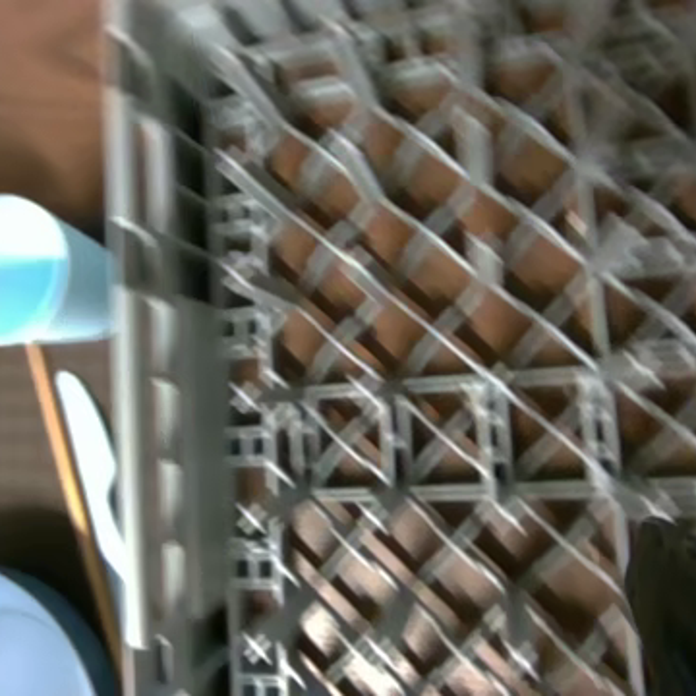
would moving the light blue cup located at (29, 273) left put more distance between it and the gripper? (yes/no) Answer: Yes.
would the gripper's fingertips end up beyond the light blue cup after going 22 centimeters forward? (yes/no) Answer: No.
